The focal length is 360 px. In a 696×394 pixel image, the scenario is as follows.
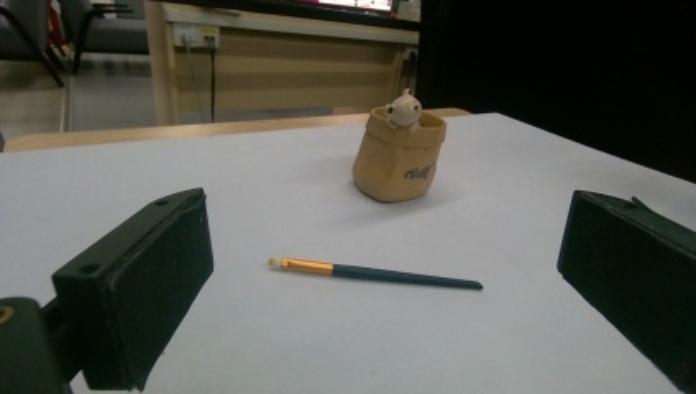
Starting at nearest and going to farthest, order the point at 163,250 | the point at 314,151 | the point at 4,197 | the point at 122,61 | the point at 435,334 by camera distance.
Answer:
the point at 163,250 → the point at 435,334 → the point at 4,197 → the point at 314,151 → the point at 122,61

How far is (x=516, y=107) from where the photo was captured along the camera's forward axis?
4.506 feet

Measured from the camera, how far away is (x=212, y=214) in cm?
29.1

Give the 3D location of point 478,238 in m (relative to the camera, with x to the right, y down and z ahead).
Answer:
(0.116, 0.037, 0.315)

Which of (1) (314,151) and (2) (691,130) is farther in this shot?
(2) (691,130)

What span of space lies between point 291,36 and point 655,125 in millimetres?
1396

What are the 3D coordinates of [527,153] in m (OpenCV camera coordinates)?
(0.278, -0.067, 0.547)

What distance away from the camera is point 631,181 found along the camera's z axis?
500 millimetres

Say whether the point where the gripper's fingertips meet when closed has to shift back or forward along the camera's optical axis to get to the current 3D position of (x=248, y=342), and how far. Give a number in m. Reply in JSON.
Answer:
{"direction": "forward", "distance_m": 0.080}

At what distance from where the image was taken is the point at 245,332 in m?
0.196

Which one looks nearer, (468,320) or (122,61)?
(468,320)

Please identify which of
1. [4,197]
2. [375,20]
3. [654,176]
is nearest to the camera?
[4,197]

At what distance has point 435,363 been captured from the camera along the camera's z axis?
196 mm

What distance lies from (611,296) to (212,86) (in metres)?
1.657

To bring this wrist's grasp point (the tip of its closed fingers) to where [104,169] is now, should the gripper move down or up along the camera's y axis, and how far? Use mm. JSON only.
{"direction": "up", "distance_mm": 27}

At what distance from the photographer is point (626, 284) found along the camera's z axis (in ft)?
0.251

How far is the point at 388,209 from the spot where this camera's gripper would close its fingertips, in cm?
22.9

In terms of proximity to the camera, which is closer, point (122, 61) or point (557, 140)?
point (557, 140)

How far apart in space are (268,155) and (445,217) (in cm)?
20.7

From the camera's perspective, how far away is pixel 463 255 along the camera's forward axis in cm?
29.0

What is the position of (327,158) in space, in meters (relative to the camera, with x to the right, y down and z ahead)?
(-0.024, -0.046, 0.421)

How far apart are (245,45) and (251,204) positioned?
4.679 feet

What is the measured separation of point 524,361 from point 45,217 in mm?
337

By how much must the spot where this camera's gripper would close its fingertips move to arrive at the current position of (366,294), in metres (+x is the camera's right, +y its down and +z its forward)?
(0.003, 0.062, 0.123)

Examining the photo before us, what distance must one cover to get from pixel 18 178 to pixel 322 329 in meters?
0.290

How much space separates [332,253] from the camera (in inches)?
10.52

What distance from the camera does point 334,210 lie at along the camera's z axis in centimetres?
32.1
